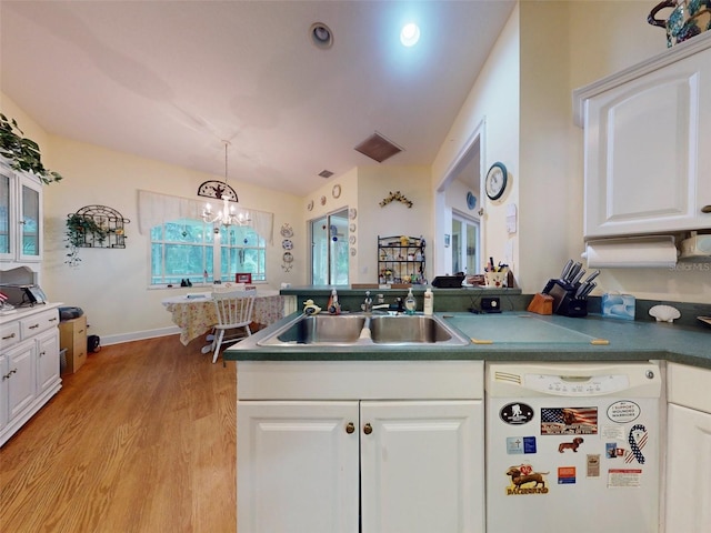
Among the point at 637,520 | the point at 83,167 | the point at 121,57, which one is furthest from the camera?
the point at 83,167

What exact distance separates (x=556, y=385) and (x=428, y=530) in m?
0.68

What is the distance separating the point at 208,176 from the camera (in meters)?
4.25

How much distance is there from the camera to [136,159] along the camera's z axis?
142 inches

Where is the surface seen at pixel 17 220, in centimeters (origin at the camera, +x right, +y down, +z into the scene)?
(-281, -38, 195)

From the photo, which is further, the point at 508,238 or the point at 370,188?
the point at 370,188

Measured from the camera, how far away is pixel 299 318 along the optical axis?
1315 millimetres

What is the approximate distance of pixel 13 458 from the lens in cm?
140

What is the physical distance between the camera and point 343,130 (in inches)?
109

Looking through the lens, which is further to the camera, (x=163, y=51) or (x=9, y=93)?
(x=9, y=93)

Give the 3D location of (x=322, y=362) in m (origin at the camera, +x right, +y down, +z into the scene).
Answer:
(-0.12, 0.34, 0.84)

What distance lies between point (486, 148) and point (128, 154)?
4807 millimetres

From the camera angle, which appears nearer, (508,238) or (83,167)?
(508,238)

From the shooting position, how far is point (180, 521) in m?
1.08

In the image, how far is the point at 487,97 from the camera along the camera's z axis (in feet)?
6.02

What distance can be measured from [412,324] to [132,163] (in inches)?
187

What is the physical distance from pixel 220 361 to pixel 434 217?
3478mm

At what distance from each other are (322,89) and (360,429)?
262 cm

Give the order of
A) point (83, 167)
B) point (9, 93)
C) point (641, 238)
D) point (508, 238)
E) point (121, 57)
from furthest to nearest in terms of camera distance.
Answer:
point (83, 167) > point (9, 93) > point (121, 57) > point (508, 238) > point (641, 238)

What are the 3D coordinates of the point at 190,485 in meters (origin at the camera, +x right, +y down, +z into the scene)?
(-0.88, 1.17, 1.25)

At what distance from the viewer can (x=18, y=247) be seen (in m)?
1.99

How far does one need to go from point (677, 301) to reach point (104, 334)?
5723 mm

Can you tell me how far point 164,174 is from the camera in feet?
12.6
